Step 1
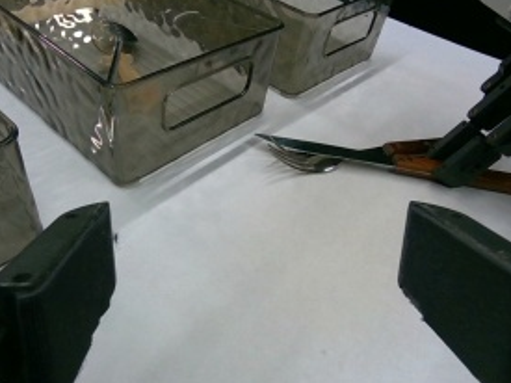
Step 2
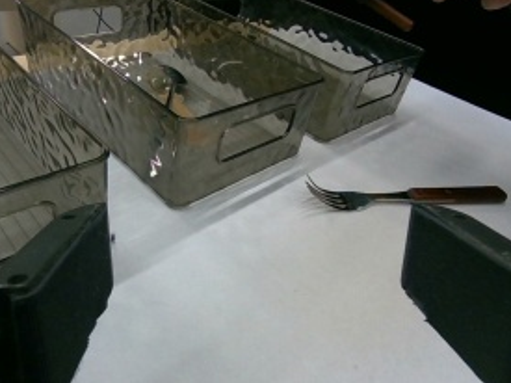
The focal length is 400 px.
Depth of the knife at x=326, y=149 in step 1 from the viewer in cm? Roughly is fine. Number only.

32

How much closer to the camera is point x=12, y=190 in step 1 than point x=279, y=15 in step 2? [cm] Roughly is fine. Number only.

40

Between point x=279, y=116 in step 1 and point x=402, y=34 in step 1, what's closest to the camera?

point x=279, y=116 in step 1

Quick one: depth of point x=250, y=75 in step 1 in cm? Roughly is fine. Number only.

30

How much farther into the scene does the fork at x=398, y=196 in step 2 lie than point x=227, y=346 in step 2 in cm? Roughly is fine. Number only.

14

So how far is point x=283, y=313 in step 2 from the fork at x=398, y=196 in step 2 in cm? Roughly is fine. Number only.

17

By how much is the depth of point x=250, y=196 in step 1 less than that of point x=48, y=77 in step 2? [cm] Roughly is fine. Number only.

10

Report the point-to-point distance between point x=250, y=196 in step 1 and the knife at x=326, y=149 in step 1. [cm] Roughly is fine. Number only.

8

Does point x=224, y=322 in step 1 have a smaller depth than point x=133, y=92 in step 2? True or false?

true

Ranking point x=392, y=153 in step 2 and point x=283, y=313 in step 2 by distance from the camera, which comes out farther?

point x=392, y=153 in step 2

